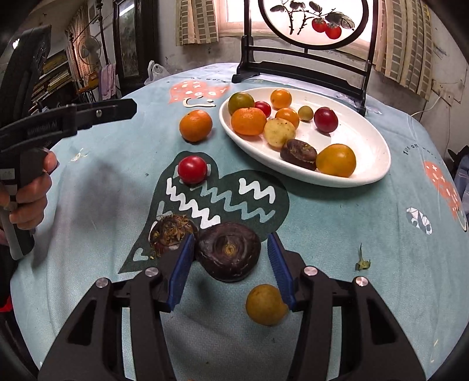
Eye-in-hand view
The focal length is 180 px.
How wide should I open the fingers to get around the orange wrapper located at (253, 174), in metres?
The camera can't see the orange wrapper from here.
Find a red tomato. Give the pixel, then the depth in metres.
(192, 169), 0.174 m
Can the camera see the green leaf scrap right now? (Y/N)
Y
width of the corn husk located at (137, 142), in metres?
The camera can't see the corn husk from here.
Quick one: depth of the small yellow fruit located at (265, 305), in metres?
about 0.092 m
